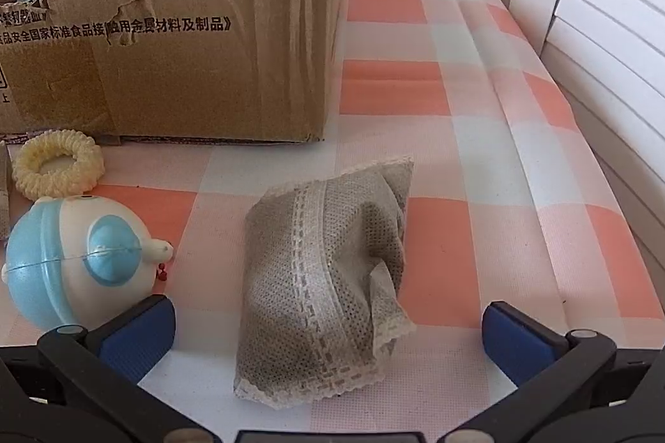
Would pulling the box @ x=138, y=59 to the left bring it closer to the centre of the photo?
=> no
Is it false or true that the grey pouch @ x=322, y=321 lies on the side of the cream scrunchie @ x=75, y=180 opposite the left?
=> true
Which of the two gets the smaller horizontal pixel coordinate, the cream scrunchie @ x=75, y=180 or the grey pouch @ x=322, y=321?
=> the cream scrunchie
Ranking the objects by how close they appear to the image's bottom edge, closest first, does the grey pouch @ x=322, y=321 rank above the cream scrunchie @ x=75, y=180?
=> yes
